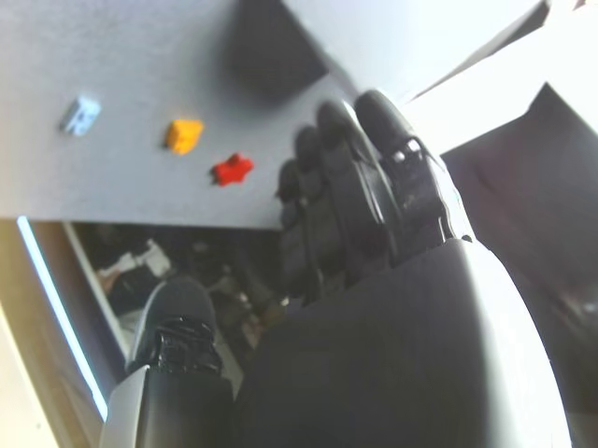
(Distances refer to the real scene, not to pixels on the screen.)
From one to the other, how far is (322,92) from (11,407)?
0.610 meters

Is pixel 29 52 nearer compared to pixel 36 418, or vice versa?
pixel 29 52

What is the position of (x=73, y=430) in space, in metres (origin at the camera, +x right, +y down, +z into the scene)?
(-0.361, 0.283, 0.440)

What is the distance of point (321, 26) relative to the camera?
0.694 feet

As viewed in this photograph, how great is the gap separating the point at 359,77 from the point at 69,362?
599mm

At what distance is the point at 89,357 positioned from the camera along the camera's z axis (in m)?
0.513

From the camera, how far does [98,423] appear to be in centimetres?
46.9

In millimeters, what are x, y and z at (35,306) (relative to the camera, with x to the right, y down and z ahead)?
(-464, 112, 493)

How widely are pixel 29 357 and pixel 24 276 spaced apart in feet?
0.460

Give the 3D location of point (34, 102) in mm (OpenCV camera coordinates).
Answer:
(-226, -108, 236)

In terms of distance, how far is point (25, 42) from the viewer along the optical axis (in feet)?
0.654

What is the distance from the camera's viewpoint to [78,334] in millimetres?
519

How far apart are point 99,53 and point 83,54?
1.1 cm

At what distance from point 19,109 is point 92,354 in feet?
1.441

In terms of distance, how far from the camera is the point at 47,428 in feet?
1.374

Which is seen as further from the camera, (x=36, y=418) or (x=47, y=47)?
(x=36, y=418)

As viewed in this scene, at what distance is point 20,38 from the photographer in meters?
0.196

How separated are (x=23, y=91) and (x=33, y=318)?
42.0 cm

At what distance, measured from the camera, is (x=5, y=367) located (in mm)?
419

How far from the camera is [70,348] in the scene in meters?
0.499
